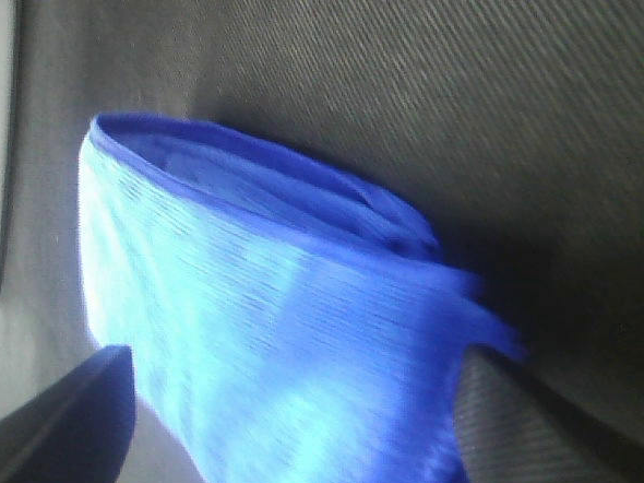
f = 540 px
**How far is the towel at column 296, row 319 from the fingertips, broken down into sideways, up-down and forward-back? Roughly is fine.**
0 cm to the right, 0 cm up and 2 cm forward.

